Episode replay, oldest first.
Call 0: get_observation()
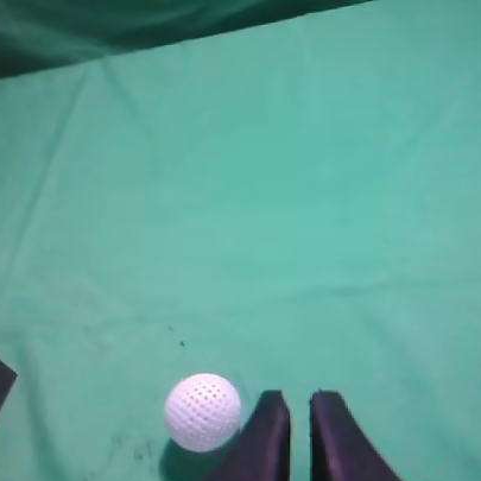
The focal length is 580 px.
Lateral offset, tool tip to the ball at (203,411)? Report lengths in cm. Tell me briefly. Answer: Should be 4.3 centimeters to the left.
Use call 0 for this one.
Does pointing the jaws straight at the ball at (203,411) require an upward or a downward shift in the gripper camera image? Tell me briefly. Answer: Down, in the camera frame.
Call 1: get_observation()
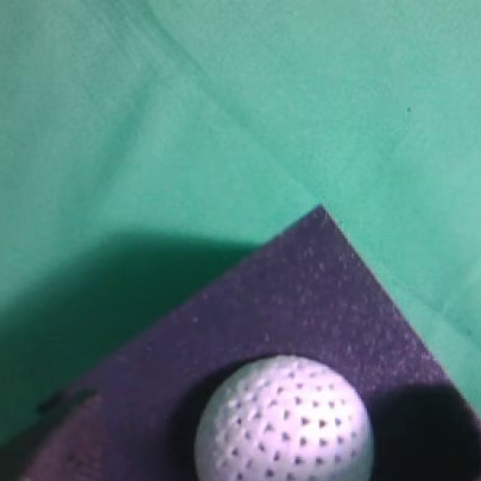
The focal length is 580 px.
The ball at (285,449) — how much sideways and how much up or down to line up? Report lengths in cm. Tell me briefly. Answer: Shift 0.2 centimeters to the left and 1.2 centimeters down.
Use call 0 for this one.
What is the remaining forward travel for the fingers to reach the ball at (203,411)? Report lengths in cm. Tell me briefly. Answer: Around 13.5 centimeters to go.
